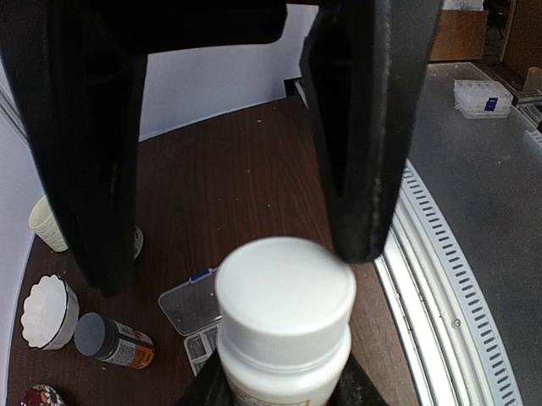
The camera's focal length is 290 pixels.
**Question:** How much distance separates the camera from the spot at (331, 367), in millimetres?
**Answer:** 56

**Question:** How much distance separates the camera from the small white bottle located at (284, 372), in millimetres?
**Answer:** 53

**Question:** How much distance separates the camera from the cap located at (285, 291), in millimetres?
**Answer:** 53

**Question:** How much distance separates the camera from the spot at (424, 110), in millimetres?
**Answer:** 521

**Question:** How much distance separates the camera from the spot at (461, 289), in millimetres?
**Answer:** 311

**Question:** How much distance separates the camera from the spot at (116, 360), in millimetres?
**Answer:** 267

